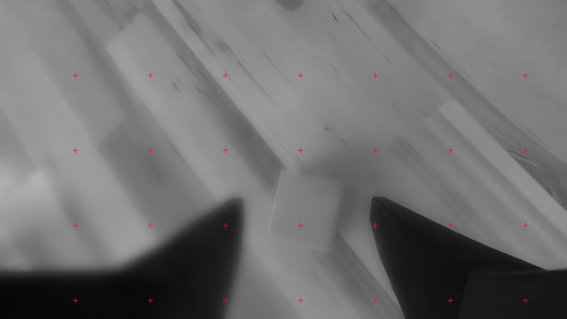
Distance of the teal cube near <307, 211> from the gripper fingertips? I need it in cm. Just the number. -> 1.7
